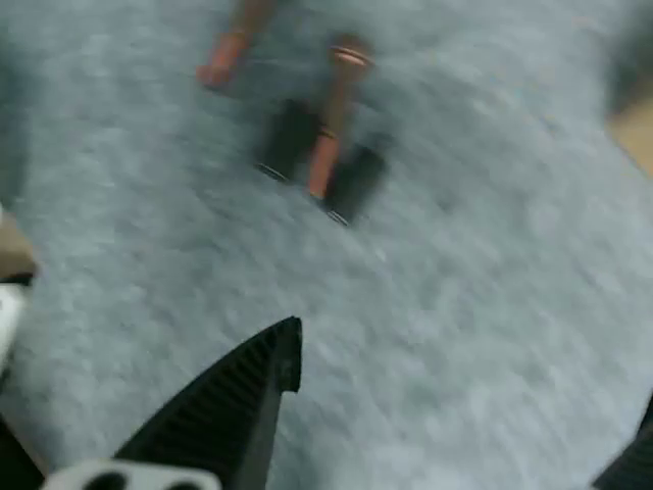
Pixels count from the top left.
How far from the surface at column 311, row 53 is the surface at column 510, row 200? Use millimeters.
119 mm
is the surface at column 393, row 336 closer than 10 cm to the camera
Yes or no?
no
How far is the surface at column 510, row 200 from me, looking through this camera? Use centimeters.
22.3 cm
